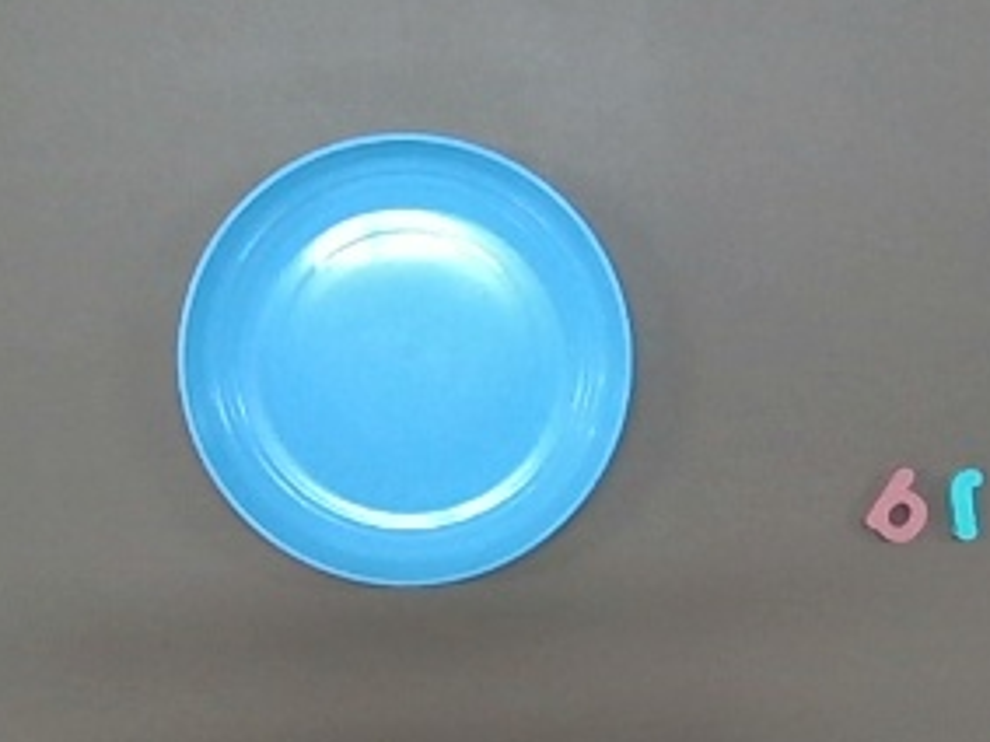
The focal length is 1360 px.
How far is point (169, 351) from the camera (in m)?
0.613
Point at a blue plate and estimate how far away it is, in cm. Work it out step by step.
Position in the image: (407, 323)
Edges: (180, 358), (631, 358)
Size in the image = 631 - 180 = 451 px
True size ≈ 19.7 cm
Distance = focal length * true size / size in the image = 1360 * 19.7 / 451 = 59.4 cm
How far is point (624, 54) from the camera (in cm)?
60.3
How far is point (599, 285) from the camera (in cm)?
59.1
